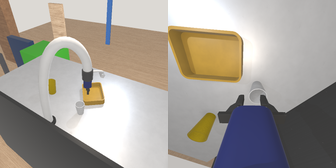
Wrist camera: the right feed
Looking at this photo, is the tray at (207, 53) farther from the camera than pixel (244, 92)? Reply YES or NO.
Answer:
NO
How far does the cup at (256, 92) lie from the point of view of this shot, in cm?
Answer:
30.8 centimeters
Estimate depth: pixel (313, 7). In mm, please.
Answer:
207 millimeters
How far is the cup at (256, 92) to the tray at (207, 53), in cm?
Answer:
24.7 centimeters
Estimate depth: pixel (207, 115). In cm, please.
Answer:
38.1 centimeters
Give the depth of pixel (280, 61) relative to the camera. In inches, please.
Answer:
10.8 inches
